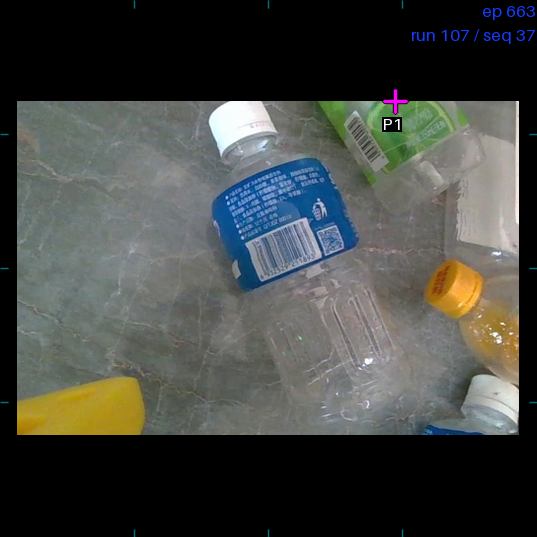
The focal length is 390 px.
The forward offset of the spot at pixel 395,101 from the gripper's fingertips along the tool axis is 14.7 centimetres.
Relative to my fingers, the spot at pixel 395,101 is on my right.
